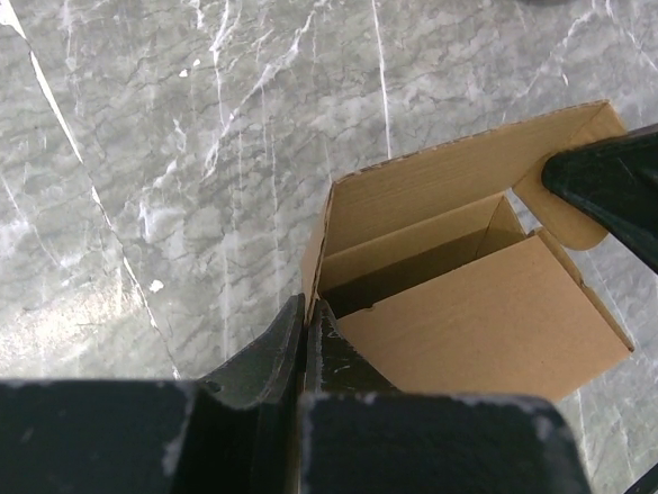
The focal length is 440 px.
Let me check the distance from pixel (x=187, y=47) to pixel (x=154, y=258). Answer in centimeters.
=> 12
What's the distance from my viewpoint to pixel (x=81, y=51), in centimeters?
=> 24
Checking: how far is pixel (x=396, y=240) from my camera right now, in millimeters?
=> 181
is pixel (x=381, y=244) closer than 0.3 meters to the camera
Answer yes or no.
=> yes
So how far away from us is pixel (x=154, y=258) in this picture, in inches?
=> 9
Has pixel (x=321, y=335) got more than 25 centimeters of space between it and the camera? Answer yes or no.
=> no
